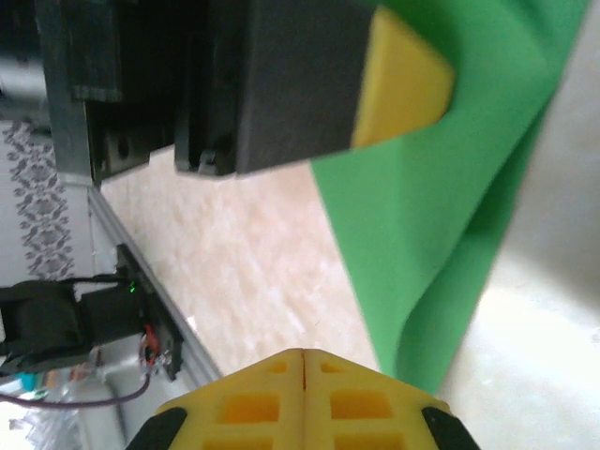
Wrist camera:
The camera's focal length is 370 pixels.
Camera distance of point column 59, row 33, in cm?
about 8 centimeters
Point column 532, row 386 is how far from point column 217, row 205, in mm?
about 207 millimeters
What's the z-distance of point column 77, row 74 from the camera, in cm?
about 8 centimeters
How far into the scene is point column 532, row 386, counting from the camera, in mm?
about 114 millimeters
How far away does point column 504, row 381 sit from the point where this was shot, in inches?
about 5 inches
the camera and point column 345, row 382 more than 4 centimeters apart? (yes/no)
yes
